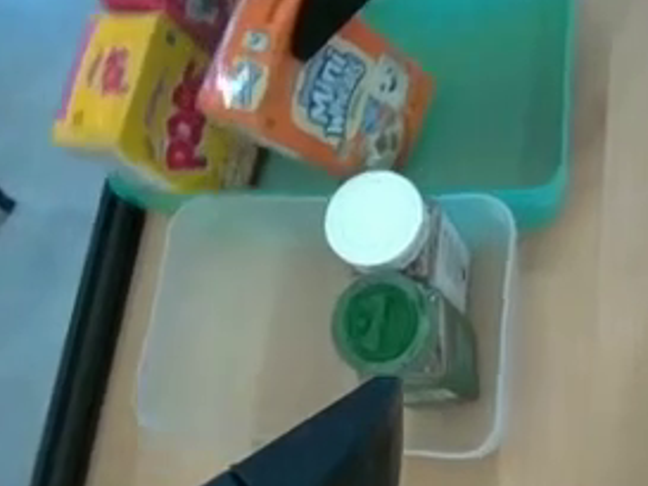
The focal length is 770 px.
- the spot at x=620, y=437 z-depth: 36.7 cm.
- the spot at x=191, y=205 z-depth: 43.4 cm.
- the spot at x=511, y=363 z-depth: 40.1 cm.
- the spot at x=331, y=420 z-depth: 9.0 cm.
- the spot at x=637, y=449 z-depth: 36.2 cm.
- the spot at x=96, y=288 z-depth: 50.1 cm.
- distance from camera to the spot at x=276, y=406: 44.6 cm.
